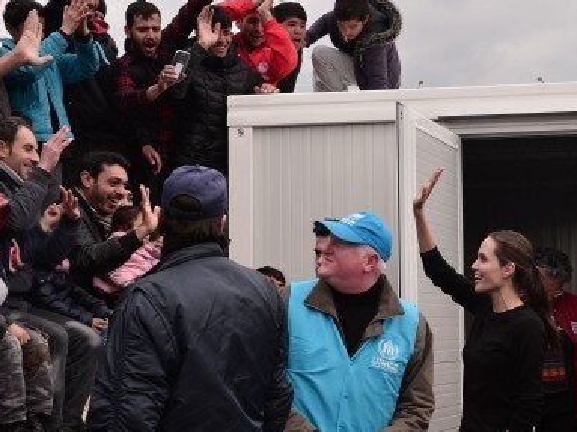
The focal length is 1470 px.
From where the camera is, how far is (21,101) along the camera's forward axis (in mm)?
8891

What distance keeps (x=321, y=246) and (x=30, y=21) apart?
2940 mm

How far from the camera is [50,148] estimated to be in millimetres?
7276

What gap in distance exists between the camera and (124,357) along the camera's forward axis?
14.1ft

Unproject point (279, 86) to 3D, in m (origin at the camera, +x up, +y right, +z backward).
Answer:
(0.94, -0.07, -10.61)

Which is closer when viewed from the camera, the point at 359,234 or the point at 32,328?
the point at 359,234

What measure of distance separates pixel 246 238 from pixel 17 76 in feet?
5.58

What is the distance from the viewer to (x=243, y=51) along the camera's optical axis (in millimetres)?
10331

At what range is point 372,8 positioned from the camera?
10.6 metres

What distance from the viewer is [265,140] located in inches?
336

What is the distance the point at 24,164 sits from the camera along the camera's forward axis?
7426 mm

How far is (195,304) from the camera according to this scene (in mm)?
4380

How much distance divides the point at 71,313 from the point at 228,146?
6.20ft

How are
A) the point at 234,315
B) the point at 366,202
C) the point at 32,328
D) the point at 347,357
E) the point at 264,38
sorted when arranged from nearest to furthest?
the point at 234,315
the point at 347,357
the point at 32,328
the point at 366,202
the point at 264,38

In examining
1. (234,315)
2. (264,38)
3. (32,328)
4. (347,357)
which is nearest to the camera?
(234,315)

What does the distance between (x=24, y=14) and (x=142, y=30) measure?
986 mm

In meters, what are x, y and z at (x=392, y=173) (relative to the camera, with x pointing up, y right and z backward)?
(0.24, 0.59, -8.26)

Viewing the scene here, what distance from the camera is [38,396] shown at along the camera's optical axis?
22.4 ft

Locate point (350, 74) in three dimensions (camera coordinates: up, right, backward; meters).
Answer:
(1.01, 0.44, -10.49)

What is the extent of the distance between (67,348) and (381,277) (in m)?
2.35

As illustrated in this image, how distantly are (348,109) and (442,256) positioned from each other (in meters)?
1.36

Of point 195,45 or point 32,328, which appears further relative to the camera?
point 195,45

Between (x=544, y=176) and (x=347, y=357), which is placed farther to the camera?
(x=544, y=176)
